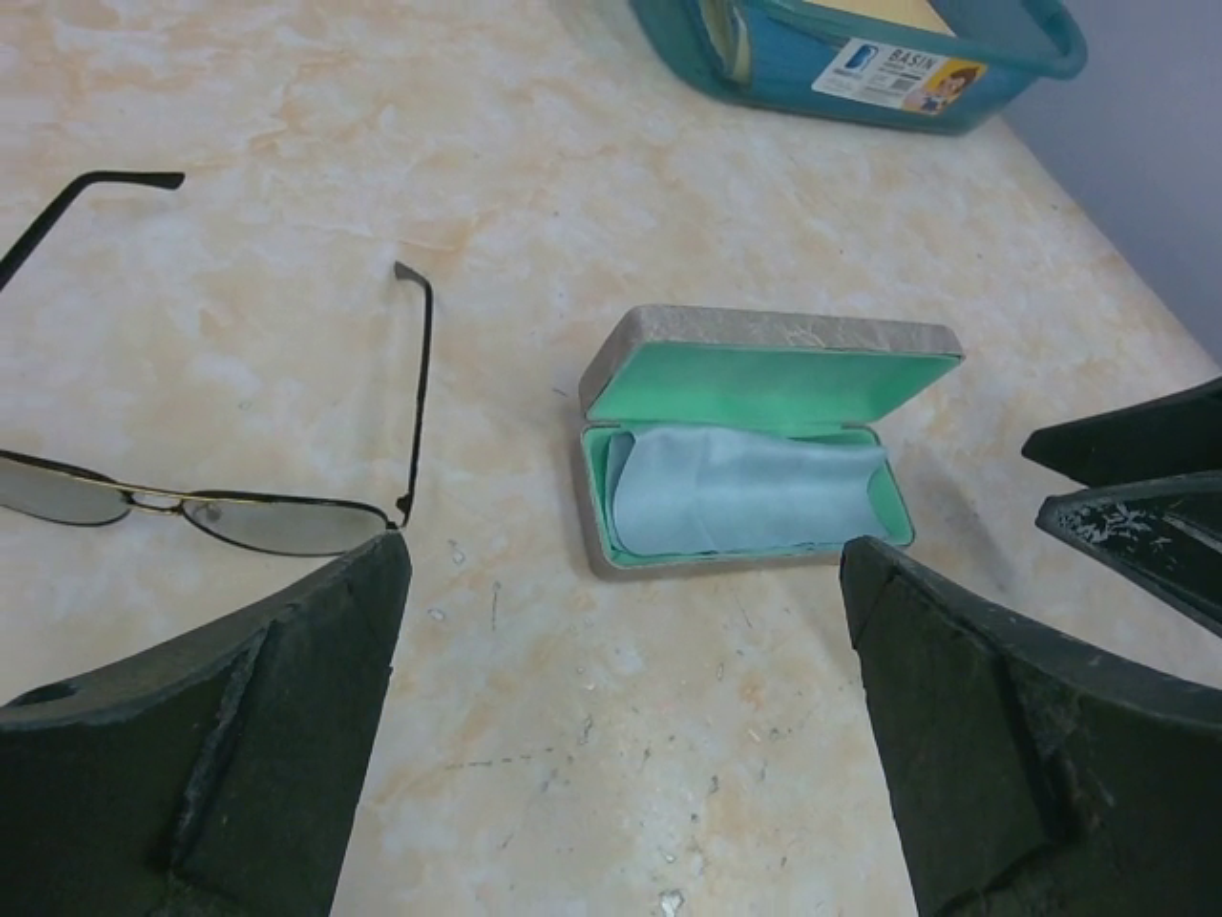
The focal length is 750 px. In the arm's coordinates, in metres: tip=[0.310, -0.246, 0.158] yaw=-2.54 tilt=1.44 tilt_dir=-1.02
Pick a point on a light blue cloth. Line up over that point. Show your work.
Light blue cloth: at (690, 488)
Where the gripper would land: (493, 717)
Gap right in the picture: about 0.075 m
Gap up in the picture: about 0.102 m
Picture right, in the arm's axes = (cos(yaw), sin(yaw)) = (cos(-2.54), sin(-2.54)) = (-0.824, -0.566)
Picture up, in the arm's axes = (-sin(yaw), cos(yaw)) = (0.566, -0.824)
Move = gap right * picture right + gap up * picture up = 0.075 * (-0.824, -0.566) + 0.102 * (0.566, -0.824) = (-0.004, -0.126) m
Goal = tip + move = (0.310, -0.246) + (-0.004, -0.126) = (0.306, -0.372) m
Distance to move = sqrt((-0.004)^2 + (-0.126)^2) = 0.126 m
Lined up before moving (within 0.02 m)? 0.126 >= 0.02, so no
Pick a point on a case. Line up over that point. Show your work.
Case: at (783, 373)
Where the gripper would land: (493, 717)
Gap right in the picture: about 0.094 m
Gap up in the picture: about 0.130 m
Picture right, in the arm's axes = (cos(yaw), sin(yaw)) = (cos(-2.54), sin(-2.54)) = (-0.824, -0.566)
Picture up, in the arm's axes = (-sin(yaw), cos(yaw)) = (0.566, -0.824)
Move = gap right * picture right + gap up * picture up = 0.094 * (-0.824, -0.566) + 0.130 * (0.566, -0.824) = (-0.004, -0.160) m
Goal = tip + move = (0.310, -0.246) + (-0.004, -0.160) = (0.306, -0.406) m
Distance to move = sqrt((-0.004)^2 + (-0.160)^2) = 0.160 m
Lined up before moving (within 0.02 m)? 0.160 >= 0.02, so no
